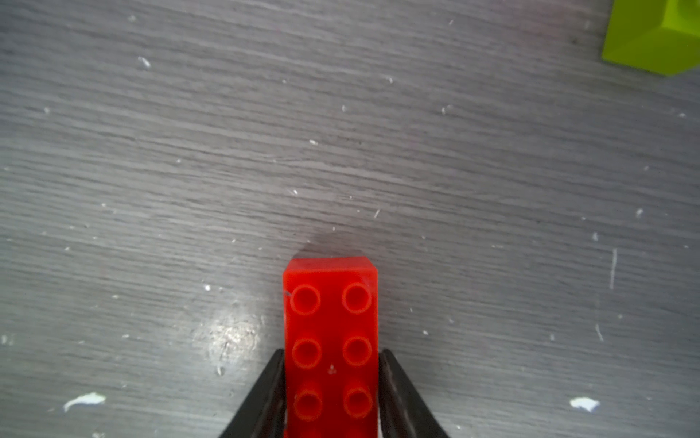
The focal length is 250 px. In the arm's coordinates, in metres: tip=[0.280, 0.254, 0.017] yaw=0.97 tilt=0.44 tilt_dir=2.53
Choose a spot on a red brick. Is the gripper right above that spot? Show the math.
Red brick: pixel (331, 303)
Spot straight below the gripper: (338, 360)
Error right in the image ≈ -0.003 m
Error up in the image ≈ 0.028 m
Image right, in the arm's axes = (cos(yaw), sin(yaw)) = (cos(0.97), sin(0.97)) = (0.565, 0.825)
Image up, in the arm's axes = (-sin(yaw), cos(yaw)) = (-0.825, 0.565)
Move = error right * image right + error up * image up = -0.003 * (0.565, 0.825) + 0.028 * (-0.825, 0.565) = (-0.025, 0.013) m
New position = tip + move = (0.280, 0.254) + (-0.025, 0.013) = (0.255, 0.267) m
Length of the move = sqrt((-0.025)^2 + 0.013^2) = 0.028 m
Lined up (within 0.02 m)? 0.028 >= 0.02, so no
